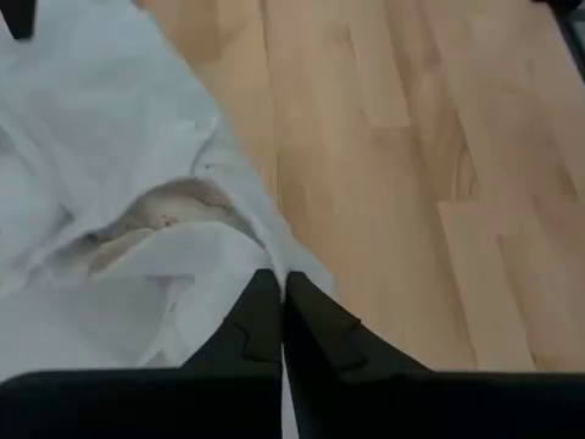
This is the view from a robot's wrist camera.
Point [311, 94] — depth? Approximately 38.7 cm.
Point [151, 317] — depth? Approximately 26.0 cm.
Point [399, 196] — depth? Approximately 36.1 cm.
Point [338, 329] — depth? Approximately 7.2 cm.
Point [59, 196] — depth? Approximately 27.7 cm.
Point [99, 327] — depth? Approximately 25.6 cm.
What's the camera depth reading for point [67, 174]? Approximately 28.0 cm.
